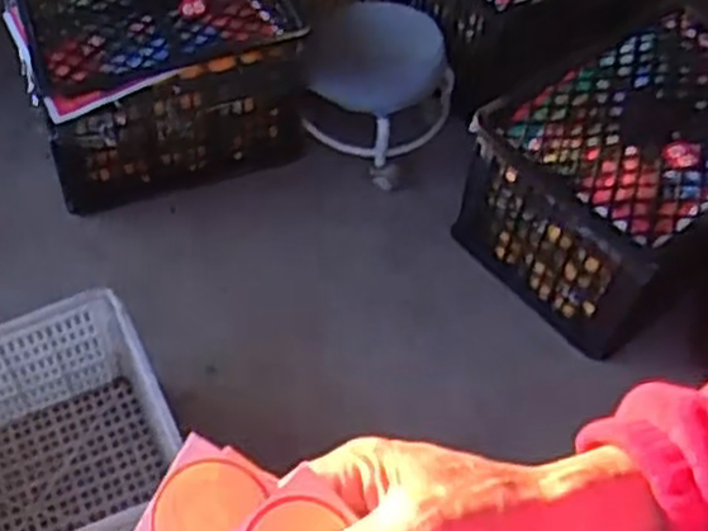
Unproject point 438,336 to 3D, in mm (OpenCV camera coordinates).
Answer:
(147, 128, 1783)

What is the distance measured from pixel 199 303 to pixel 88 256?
24.1cm

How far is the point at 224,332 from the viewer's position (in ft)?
5.777

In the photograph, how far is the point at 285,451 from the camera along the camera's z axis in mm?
1687

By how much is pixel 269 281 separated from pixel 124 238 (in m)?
0.305

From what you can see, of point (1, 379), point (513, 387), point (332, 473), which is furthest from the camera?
point (513, 387)

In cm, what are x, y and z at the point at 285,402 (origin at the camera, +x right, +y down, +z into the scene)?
(-13.1, 25.1, 171.3)

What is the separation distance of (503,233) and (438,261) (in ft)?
0.501

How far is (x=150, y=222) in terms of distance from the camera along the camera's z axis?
1818 mm

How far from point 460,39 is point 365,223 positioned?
43.4cm

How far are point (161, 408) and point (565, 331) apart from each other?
807 millimetres

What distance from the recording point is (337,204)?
189.3 centimetres

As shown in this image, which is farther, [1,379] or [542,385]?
[542,385]

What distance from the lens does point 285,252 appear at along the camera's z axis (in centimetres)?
185.2

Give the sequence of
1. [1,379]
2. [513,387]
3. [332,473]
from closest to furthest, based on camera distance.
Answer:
1. [332,473]
2. [1,379]
3. [513,387]

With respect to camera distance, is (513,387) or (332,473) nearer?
(332,473)

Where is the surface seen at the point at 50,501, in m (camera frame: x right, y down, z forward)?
(-0.502, 0.394, 1.471)

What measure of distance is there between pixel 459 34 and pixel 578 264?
1.901ft

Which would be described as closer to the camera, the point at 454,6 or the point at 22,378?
the point at 22,378

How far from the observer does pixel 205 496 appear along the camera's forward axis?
397 millimetres

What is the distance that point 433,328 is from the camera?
179.2 cm

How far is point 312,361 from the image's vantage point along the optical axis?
1752 millimetres

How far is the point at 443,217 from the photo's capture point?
6.181 ft
